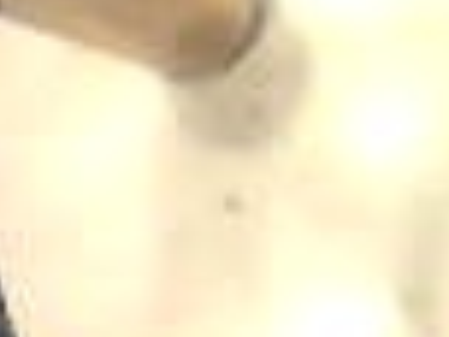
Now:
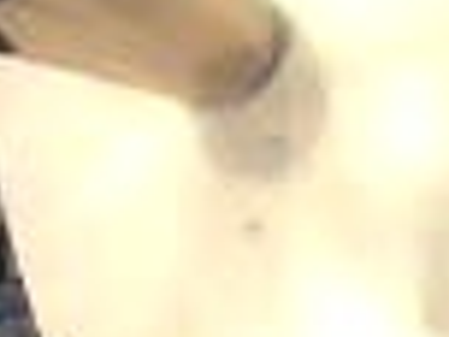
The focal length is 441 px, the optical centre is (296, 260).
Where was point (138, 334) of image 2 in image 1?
[116, 321]
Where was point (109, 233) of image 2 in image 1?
[87, 217]
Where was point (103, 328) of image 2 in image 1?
[80, 316]
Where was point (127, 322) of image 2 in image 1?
[104, 309]
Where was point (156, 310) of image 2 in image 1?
[134, 296]
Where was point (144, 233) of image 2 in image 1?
[123, 217]
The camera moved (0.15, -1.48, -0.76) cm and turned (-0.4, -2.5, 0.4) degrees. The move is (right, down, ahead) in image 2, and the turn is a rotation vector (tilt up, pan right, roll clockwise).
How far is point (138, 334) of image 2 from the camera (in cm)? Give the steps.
Match in image 1: (116, 321)
Lens distortion: too large to triangulate
Depth by eye ≈ 38.8 cm
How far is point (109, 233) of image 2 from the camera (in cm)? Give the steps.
Match in image 1: (87, 217)
Lens distortion: too large to triangulate
Depth by eye ≈ 38.6 cm
